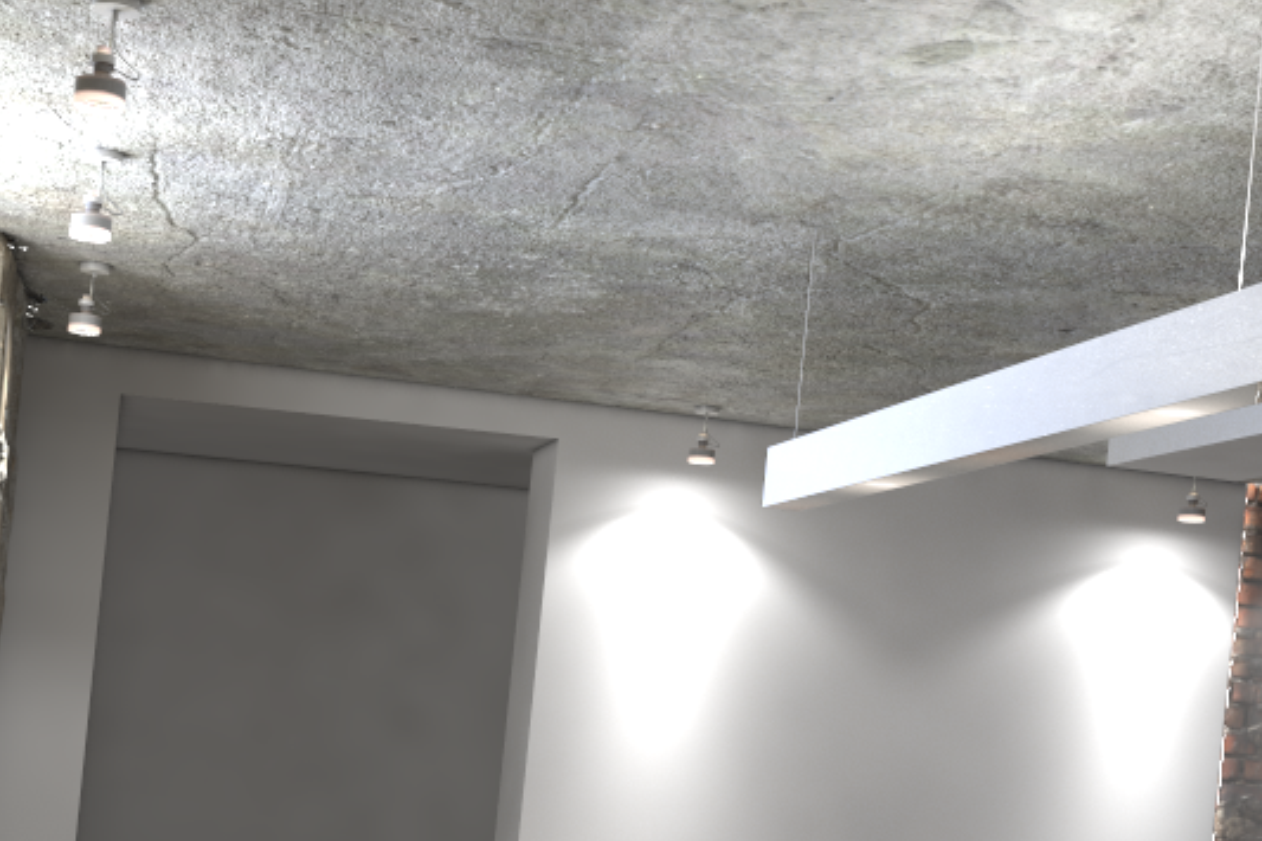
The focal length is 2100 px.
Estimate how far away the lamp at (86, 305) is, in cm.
488.7
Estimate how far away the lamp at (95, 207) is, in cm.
385.3
